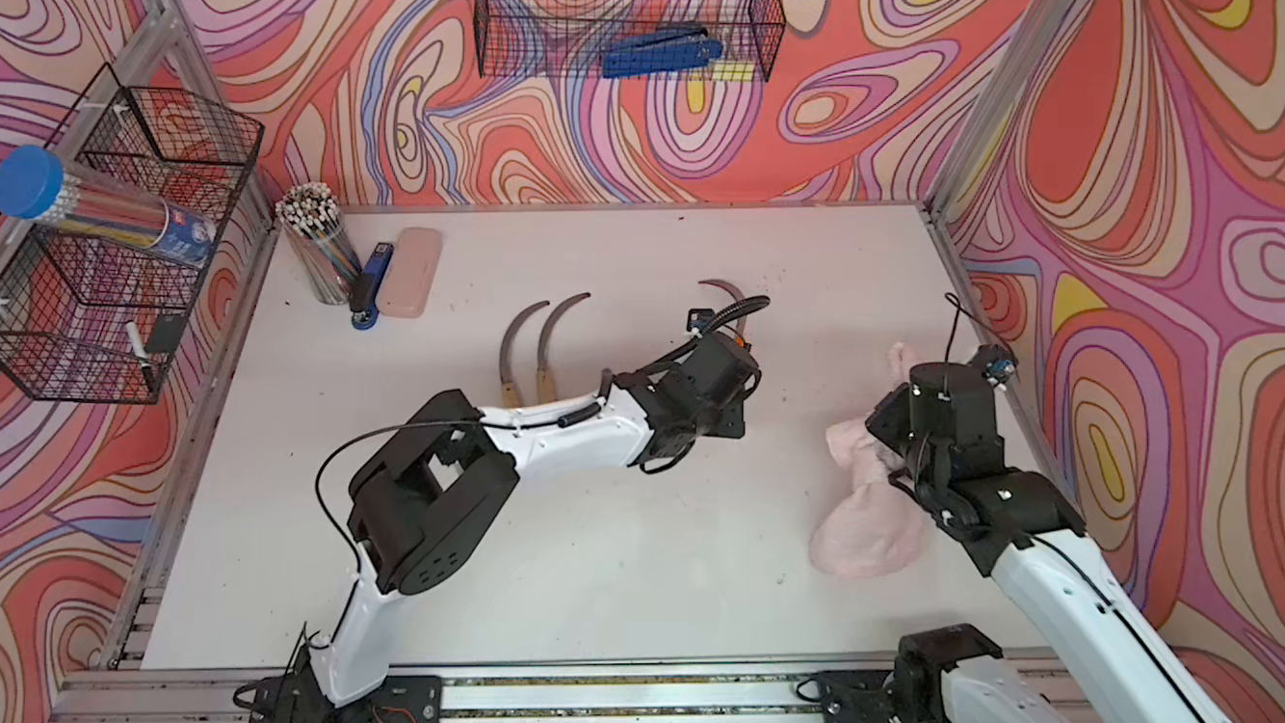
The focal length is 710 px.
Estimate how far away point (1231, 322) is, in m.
0.70
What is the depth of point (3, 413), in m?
0.70
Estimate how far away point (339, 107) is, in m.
1.11
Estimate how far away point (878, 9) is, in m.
1.00
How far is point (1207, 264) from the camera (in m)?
0.73
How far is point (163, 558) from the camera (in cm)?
87.7
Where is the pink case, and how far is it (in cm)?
(407, 289), 108.7 cm
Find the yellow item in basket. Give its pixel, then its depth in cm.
(724, 70), 86.0 cm
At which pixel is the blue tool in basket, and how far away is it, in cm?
(694, 46), 87.5 cm
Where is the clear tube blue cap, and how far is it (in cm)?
(30, 180), 63.5 cm
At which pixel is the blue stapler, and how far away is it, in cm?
(363, 285), 107.5 cm
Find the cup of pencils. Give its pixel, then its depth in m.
(310, 215), 0.966 m
